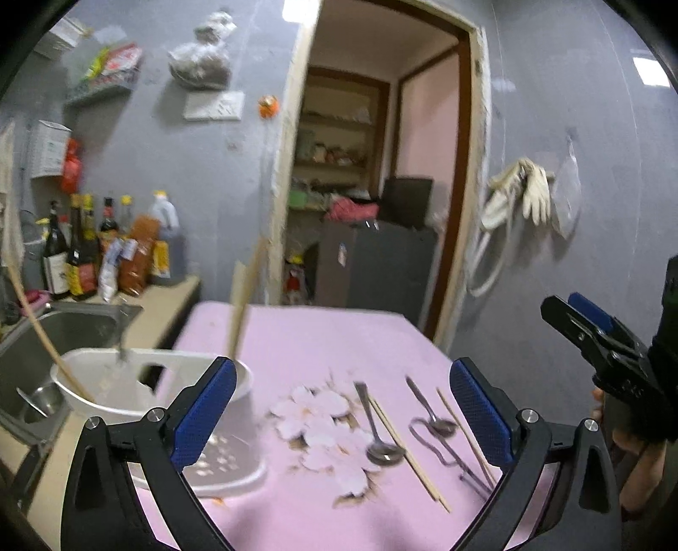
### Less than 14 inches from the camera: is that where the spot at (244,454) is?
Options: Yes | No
Yes

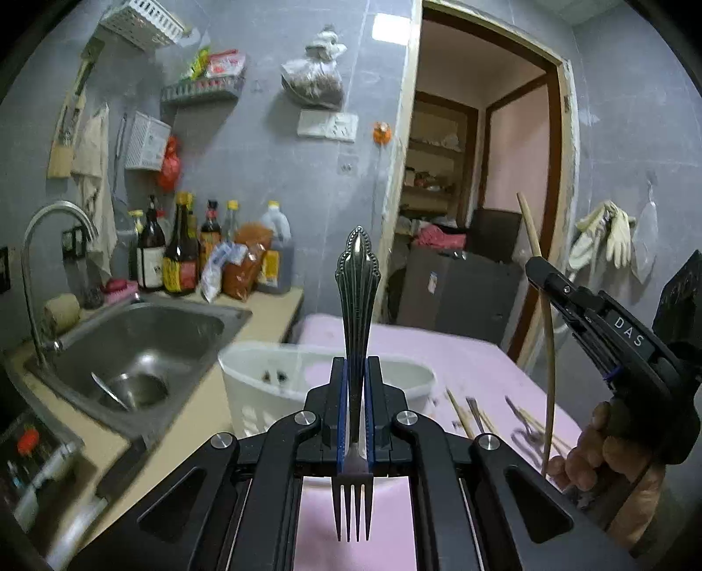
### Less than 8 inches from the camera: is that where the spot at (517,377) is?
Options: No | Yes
No

